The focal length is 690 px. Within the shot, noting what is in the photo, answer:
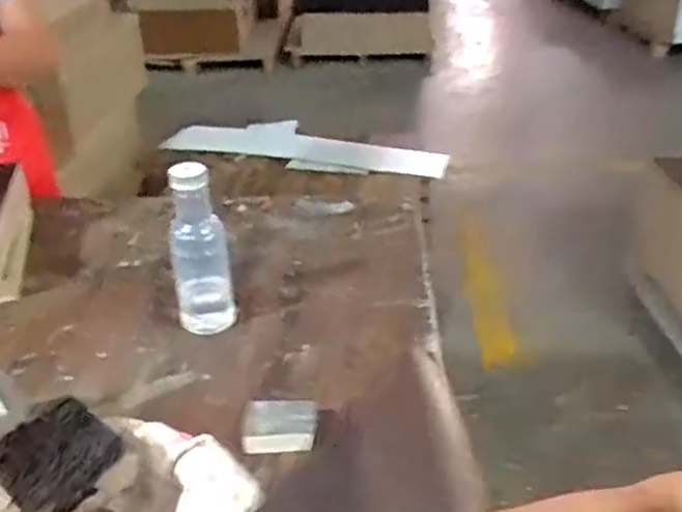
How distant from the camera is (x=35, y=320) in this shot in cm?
91.3

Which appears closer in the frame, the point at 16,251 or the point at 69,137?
the point at 16,251

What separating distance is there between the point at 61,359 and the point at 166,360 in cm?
12.8

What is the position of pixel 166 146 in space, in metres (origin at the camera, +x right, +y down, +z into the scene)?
(-0.722, -0.452, 2.857)

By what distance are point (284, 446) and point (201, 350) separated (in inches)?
8.84

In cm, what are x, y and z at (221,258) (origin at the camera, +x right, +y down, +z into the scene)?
(-14.7, 0.3, 85.0)

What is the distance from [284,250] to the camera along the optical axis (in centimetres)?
102.1

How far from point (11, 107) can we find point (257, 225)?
0.67 metres

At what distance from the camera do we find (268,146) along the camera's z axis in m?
2.71

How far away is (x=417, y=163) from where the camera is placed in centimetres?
246.1

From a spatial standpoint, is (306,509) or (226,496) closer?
(306,509)

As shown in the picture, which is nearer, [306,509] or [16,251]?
[306,509]

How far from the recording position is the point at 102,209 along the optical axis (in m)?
1.18

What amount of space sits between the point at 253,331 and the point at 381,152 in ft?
5.94

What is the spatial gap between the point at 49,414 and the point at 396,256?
807 millimetres

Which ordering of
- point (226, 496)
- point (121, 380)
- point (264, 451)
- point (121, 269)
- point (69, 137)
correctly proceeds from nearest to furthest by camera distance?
point (226, 496) → point (264, 451) → point (121, 380) → point (121, 269) → point (69, 137)

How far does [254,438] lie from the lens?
0.68 metres

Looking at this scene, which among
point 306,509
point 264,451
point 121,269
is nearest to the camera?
point 306,509

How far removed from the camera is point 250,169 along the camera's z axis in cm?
279.5

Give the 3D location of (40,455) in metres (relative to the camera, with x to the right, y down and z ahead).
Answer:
(-0.125, 0.083, 0.287)

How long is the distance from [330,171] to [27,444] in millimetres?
2343

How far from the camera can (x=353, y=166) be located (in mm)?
2557

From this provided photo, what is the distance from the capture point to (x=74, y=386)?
793mm
